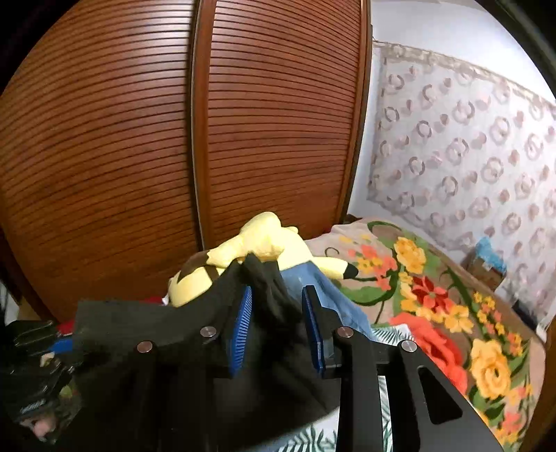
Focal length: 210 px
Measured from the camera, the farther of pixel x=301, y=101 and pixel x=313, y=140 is pixel x=313, y=140.
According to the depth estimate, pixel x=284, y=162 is 80.6 centimetres from the camera.
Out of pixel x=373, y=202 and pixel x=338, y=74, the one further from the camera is pixel x=373, y=202.
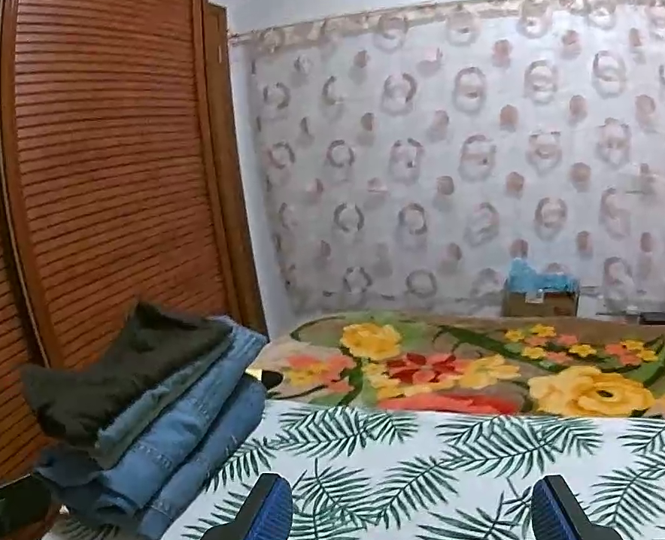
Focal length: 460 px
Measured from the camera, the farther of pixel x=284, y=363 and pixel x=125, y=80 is pixel x=284, y=363.
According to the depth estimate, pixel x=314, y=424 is 57.5 centimetres from the camera.
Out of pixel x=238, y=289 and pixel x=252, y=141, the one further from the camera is pixel x=252, y=141.
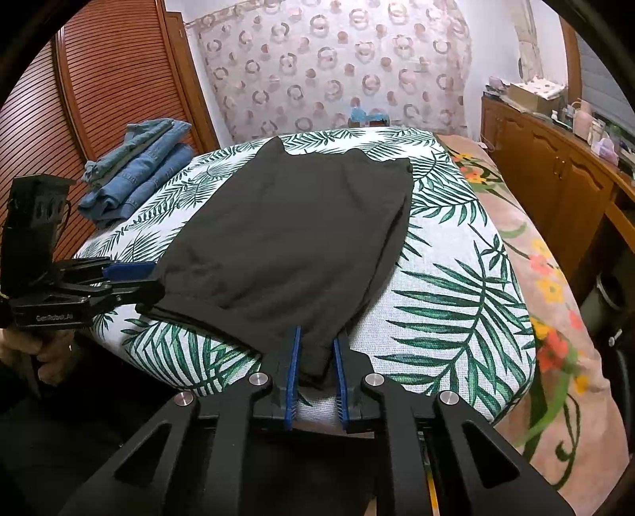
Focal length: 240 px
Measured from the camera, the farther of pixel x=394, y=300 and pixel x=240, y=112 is pixel x=240, y=112.
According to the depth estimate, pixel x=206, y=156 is 49.2 centimetres from the camera.
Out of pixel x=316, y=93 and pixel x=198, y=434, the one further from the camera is pixel x=316, y=93.
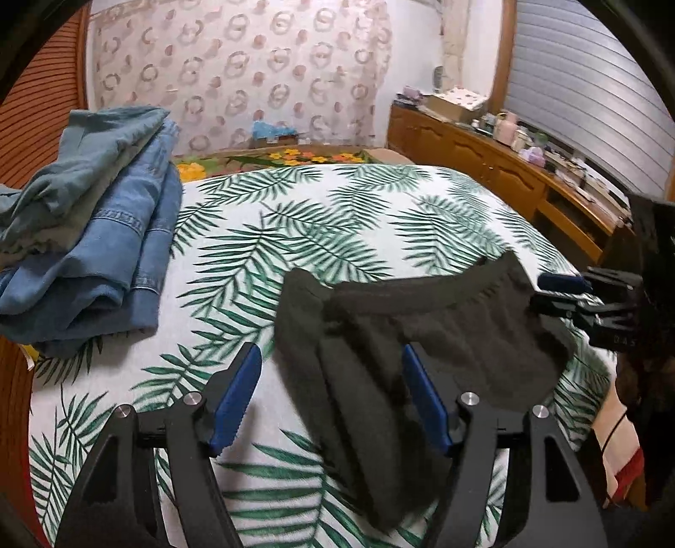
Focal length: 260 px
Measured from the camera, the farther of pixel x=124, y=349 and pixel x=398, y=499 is pixel x=124, y=349.
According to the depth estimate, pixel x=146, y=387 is 12.6 centimetres from the camera.
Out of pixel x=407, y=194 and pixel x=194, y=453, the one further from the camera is pixel x=407, y=194.
